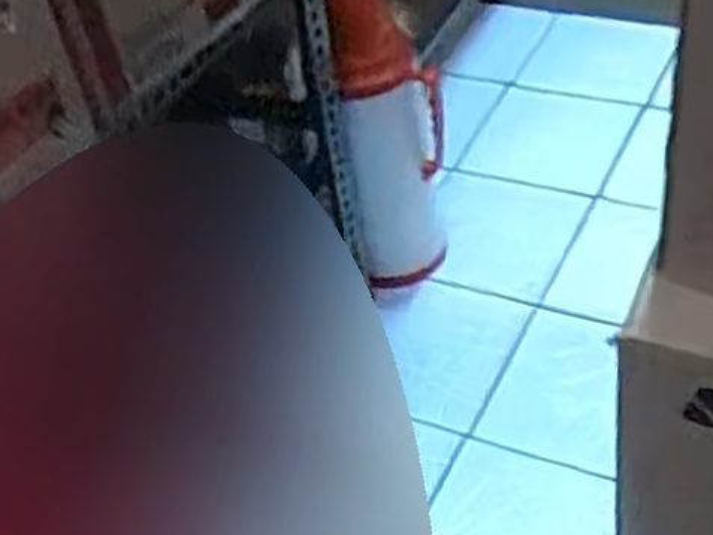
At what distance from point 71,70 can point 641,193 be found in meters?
0.824

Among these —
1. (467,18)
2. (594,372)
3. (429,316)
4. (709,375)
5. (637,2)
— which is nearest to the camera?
(709,375)

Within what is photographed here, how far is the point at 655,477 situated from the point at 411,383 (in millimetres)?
446

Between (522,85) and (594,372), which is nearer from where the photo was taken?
(594,372)

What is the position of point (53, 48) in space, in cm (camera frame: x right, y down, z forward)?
(-19.5, -14.1, 73.8)

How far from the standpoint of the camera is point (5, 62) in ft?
2.326

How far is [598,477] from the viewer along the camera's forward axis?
109.0 centimetres

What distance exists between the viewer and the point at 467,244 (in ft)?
4.519

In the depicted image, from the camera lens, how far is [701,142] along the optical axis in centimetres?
66.3

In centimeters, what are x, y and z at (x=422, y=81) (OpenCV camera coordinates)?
(6.7, -18.9, 114.3)

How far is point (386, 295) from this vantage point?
4.414 ft

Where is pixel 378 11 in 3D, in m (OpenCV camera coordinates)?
(0.023, -0.257, 1.130)

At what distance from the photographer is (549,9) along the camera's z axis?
5.274 ft

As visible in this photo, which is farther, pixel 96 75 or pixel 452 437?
pixel 452 437

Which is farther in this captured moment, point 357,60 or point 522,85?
point 522,85

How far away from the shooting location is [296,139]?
1184 millimetres

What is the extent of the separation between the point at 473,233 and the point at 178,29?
592 mm

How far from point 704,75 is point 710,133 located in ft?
0.132

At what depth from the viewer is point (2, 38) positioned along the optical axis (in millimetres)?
704

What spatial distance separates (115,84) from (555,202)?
71.6 cm

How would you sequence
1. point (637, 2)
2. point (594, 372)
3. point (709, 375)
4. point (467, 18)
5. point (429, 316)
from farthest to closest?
point (467, 18)
point (637, 2)
point (429, 316)
point (594, 372)
point (709, 375)

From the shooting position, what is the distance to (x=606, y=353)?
3.819ft

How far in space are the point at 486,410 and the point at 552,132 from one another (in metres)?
0.524
